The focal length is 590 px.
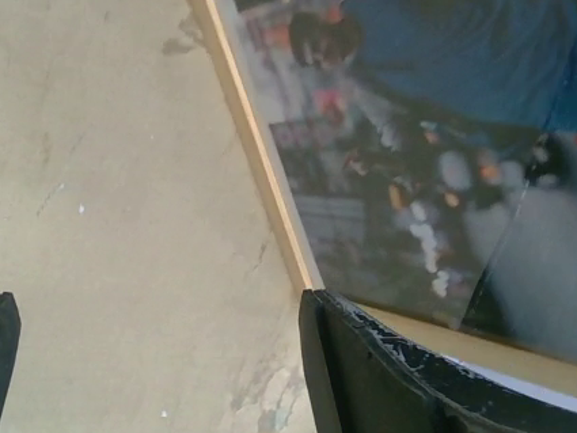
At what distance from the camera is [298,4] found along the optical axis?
385mm

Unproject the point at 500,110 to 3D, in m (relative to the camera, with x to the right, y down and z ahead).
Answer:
(0.108, -0.056, 0.325)

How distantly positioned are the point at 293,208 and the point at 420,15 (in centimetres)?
19.3

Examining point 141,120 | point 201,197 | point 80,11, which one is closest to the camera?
point 80,11

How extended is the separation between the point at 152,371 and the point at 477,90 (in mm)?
279

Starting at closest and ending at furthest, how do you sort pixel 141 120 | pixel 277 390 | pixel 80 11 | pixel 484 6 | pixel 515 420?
pixel 515 420, pixel 484 6, pixel 80 11, pixel 141 120, pixel 277 390

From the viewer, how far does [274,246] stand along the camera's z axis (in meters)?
0.525

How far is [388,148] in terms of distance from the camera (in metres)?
0.385

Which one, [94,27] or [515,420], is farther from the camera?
[94,27]

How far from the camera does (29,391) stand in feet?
1.103

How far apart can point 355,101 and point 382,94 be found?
23 millimetres

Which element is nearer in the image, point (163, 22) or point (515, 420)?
point (515, 420)

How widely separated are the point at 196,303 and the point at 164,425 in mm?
92

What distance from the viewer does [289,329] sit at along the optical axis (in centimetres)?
54.2

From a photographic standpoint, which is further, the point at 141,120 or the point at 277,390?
the point at 277,390

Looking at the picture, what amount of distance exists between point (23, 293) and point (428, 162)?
0.845 ft

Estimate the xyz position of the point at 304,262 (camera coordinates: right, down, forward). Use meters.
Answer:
(0.011, 0.038, 0.499)

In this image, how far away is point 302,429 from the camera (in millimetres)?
554

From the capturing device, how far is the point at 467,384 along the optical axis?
92 mm

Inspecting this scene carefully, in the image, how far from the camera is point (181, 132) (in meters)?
0.440

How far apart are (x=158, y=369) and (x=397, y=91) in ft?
0.823

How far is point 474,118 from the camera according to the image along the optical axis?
33.7 cm

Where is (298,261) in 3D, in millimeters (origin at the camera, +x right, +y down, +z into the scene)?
(6, 38, 511)
